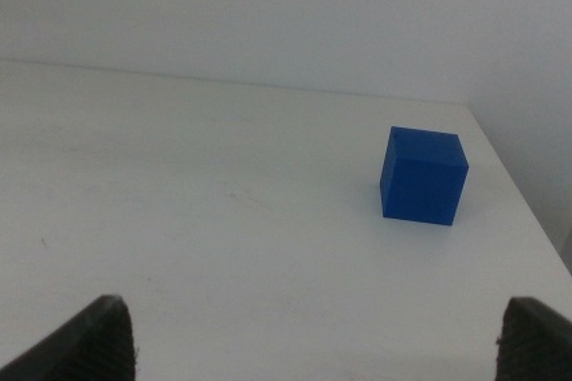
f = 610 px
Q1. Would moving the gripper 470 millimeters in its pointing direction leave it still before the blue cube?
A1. no

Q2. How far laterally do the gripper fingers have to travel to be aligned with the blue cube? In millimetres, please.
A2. right 87 millimeters

